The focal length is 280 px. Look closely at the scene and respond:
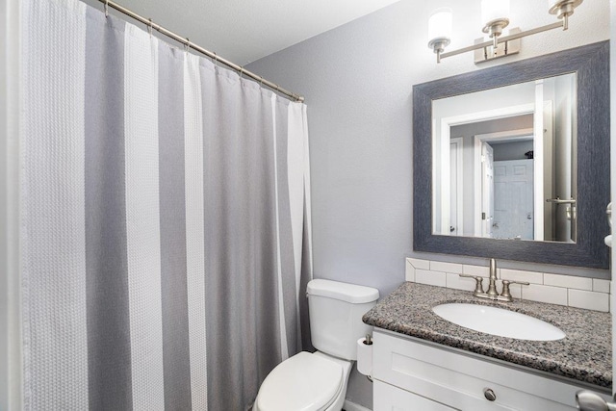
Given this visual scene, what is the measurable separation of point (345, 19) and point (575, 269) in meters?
1.67

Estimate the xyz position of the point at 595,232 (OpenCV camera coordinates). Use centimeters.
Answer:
(110, 10, 108)

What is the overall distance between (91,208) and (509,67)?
1738 mm

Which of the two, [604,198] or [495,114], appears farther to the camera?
[495,114]

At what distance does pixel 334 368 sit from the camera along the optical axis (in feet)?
4.56

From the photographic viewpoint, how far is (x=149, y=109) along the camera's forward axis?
42.4 inches

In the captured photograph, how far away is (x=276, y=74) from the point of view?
202cm

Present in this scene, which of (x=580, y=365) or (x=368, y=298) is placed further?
(x=368, y=298)

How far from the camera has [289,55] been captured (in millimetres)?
1941

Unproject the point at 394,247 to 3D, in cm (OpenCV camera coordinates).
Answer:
(47, 23, 155)

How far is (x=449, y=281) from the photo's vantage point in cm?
138

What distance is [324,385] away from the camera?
4.17ft

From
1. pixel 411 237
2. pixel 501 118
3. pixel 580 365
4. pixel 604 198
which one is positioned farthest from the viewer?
pixel 411 237

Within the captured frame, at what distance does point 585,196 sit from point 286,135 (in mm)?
1408

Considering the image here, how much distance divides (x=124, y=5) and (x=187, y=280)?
149cm

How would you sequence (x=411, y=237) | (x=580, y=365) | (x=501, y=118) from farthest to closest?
(x=411, y=237)
(x=501, y=118)
(x=580, y=365)

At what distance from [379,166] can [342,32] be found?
33.5 inches

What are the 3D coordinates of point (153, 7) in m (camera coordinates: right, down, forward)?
(-0.83, -1.06, 1.51)

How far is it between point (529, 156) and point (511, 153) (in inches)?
2.6

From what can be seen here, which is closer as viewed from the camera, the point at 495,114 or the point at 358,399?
the point at 495,114

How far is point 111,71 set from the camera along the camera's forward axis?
98 cm

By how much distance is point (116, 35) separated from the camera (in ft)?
3.22

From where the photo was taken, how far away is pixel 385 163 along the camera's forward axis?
1566mm
